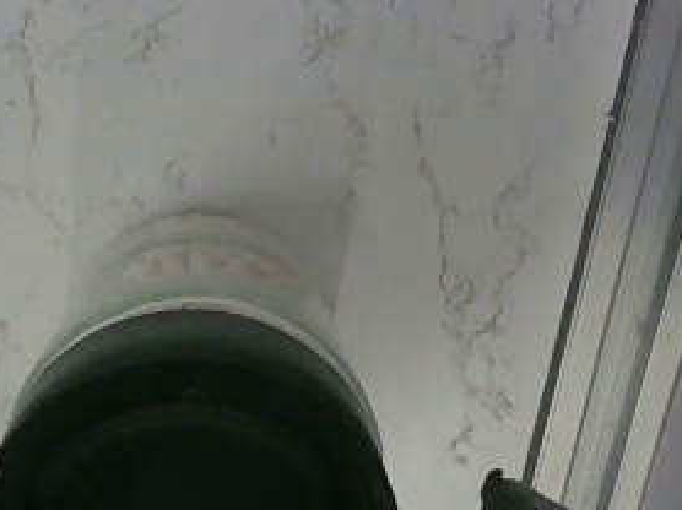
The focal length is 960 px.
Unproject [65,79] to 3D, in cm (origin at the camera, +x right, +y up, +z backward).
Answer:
(-6.3, 4.0, -21.9)

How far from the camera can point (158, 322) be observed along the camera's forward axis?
5.43 inches

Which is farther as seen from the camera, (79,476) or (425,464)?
(425,464)

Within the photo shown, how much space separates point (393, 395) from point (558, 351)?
43 millimetres

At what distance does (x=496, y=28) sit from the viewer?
23.0 centimetres

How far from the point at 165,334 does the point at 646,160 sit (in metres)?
0.156

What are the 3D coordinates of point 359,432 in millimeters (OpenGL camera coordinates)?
(2, -24, -131)

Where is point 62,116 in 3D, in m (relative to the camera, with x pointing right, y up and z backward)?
(-0.064, 0.032, -0.220)

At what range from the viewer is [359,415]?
13.5 centimetres

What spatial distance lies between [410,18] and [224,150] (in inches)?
2.01

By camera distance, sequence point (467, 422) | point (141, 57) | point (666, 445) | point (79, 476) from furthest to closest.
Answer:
point (666, 445), point (467, 422), point (141, 57), point (79, 476)

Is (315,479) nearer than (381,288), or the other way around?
(315,479)

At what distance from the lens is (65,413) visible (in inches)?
4.92

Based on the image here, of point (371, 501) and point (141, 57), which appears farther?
point (141, 57)

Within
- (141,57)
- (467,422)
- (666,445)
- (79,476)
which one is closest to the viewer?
(79,476)

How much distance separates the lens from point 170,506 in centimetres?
12.6

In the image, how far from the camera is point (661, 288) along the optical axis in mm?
264

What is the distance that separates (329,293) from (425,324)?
0.025 metres

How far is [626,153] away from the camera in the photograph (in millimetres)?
246

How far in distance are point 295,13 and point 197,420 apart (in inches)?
4.88

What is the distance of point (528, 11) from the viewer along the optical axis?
230 mm

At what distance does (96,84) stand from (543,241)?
4.42 inches

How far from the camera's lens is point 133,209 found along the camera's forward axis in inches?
8.95
